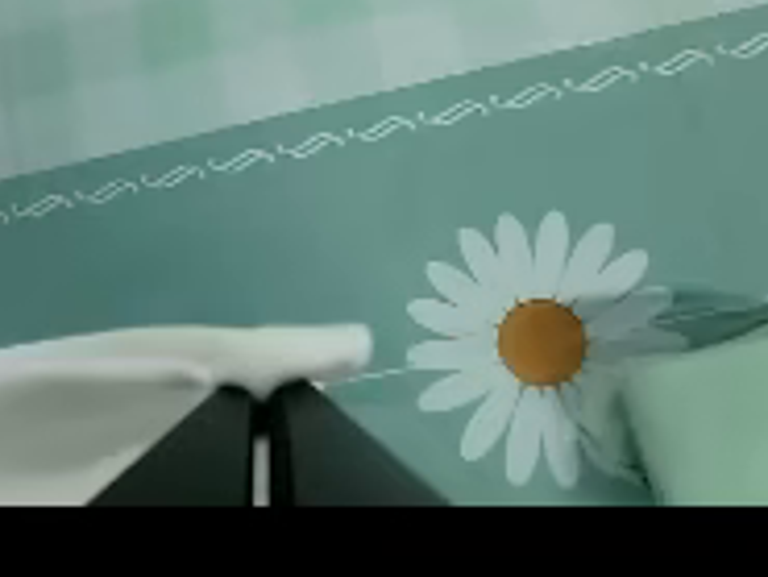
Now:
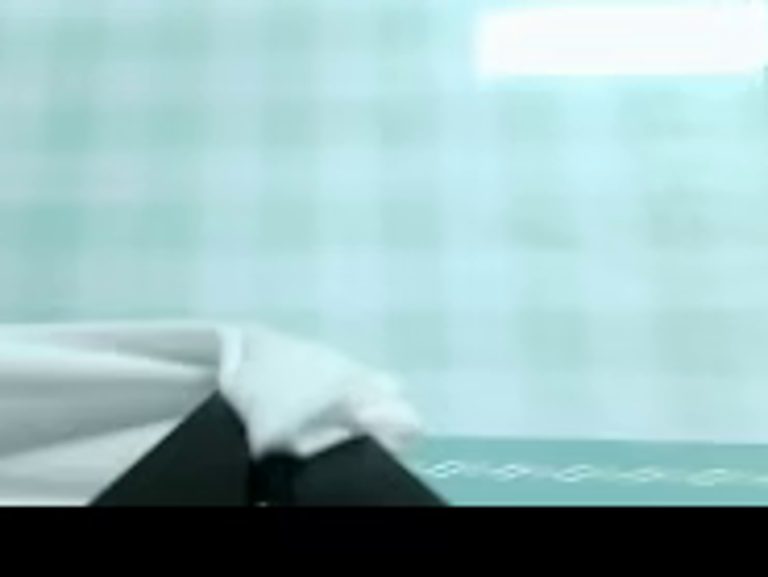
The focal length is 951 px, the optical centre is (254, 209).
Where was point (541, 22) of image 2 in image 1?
out of view
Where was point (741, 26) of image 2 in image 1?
out of view
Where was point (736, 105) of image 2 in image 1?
out of view
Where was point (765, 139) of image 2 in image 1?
out of view
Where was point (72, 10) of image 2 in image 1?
out of view
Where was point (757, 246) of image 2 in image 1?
out of view
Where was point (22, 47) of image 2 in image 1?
out of view
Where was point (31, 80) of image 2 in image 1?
out of view
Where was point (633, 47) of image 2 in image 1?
out of view
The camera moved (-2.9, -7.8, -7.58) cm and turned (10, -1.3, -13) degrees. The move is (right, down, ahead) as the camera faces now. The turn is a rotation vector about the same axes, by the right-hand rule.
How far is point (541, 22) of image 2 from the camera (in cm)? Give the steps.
Same point in image 1: out of view, so can't triangulate
Depth by eye ≈ 64.0 cm
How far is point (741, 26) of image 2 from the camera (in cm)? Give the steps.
Same point in image 1: out of view, so can't triangulate
Depth by eye ≈ 61.8 cm
